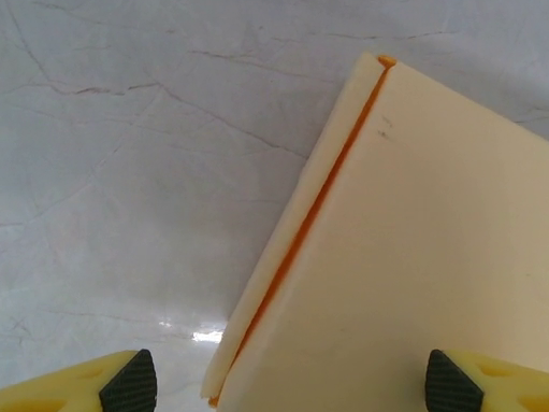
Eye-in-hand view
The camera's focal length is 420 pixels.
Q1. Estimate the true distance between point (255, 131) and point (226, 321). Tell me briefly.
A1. The distance of point (255, 131) from point (226, 321) is about 3 inches.

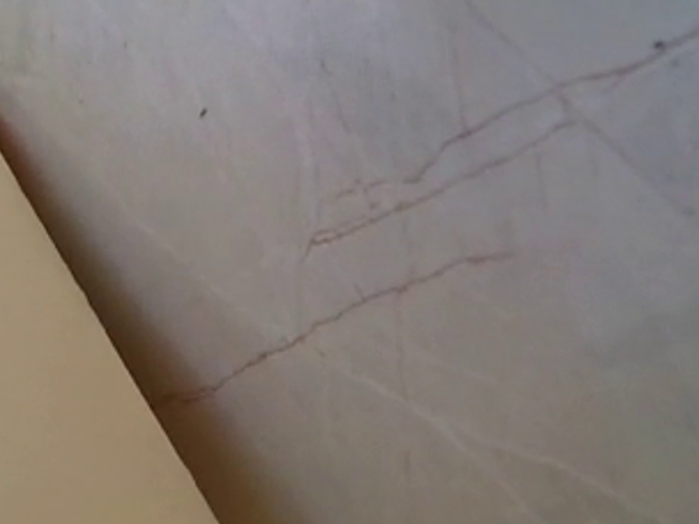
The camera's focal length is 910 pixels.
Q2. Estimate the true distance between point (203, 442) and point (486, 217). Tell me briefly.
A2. The distance of point (203, 442) from point (486, 217) is about 2 inches.

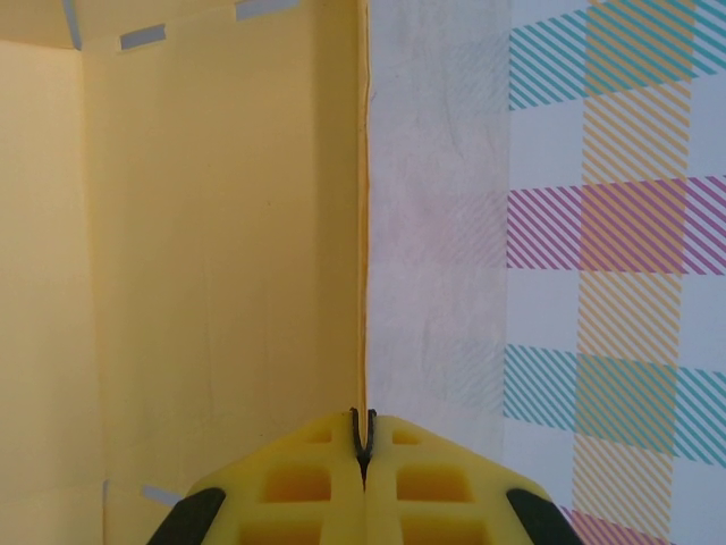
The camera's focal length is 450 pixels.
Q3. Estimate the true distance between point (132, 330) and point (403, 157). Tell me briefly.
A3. The distance of point (132, 330) from point (403, 157) is about 9 inches.

